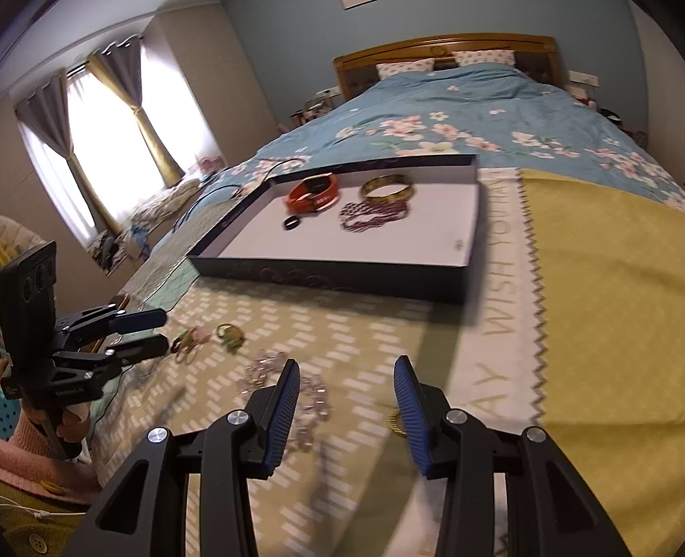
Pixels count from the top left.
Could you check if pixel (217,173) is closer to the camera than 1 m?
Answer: No
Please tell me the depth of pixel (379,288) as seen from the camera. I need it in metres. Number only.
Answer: 0.187
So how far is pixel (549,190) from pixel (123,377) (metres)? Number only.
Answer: 0.493
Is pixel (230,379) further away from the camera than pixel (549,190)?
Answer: No
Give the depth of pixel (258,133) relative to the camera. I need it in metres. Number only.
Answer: 2.523
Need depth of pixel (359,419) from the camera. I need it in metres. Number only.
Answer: 0.132
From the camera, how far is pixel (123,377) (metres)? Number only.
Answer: 0.218
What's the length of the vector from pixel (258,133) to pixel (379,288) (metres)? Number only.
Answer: 2.934
